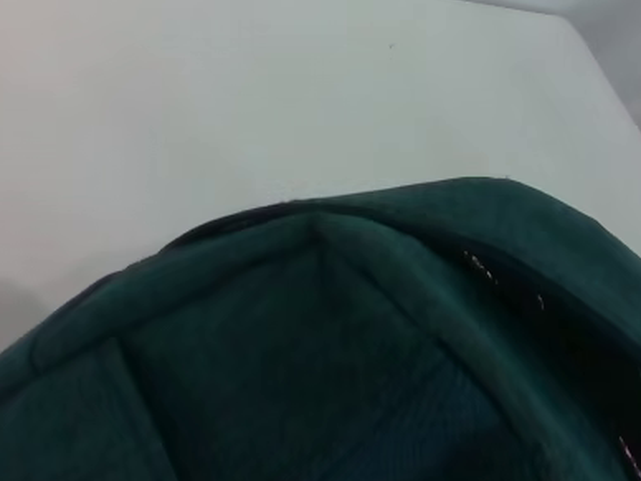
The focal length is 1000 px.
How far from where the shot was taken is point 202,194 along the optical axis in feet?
1.42

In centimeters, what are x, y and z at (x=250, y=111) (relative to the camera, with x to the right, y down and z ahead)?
(-3.4, -6.2, 48.6)

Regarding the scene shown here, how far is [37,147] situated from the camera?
38.3 centimetres

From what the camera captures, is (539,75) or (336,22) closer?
(336,22)

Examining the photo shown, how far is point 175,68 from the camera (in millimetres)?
463

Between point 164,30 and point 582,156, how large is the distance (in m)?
0.38

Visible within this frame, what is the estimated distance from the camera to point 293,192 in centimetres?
47.9

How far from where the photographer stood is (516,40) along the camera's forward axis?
0.76m

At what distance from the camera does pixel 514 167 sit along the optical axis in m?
0.65

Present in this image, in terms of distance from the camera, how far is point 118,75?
0.43m

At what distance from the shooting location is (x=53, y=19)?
1.390 ft

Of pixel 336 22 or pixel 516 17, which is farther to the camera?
pixel 516 17

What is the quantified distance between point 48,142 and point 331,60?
0.705 ft

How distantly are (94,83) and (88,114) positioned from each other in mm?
19

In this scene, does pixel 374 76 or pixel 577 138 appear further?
pixel 577 138

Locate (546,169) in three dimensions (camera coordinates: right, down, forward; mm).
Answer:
(156, -49, 687)

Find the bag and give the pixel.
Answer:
(324, 437)

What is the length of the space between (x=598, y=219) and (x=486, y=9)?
0.18m
